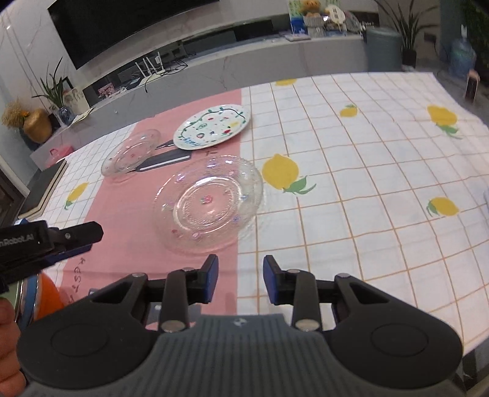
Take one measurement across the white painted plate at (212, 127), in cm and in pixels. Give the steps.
Real size ≈ 15.2 cm
Edges: (173, 141), (250, 112)
Apparent size = sqrt((250 - 173)^2 + (141 - 112)^2) = 82 px
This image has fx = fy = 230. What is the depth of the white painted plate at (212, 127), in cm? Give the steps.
Depth = focal length * real size / apparent size = 230 * 15.2 / 82 = 42.6 cm
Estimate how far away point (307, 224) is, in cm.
24.0
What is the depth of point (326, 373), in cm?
3.7
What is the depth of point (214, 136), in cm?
38.8
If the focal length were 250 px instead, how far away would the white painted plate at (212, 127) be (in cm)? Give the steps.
Depth = focal length * real size / apparent size = 250 * 15.2 / 82 = 46.3 cm
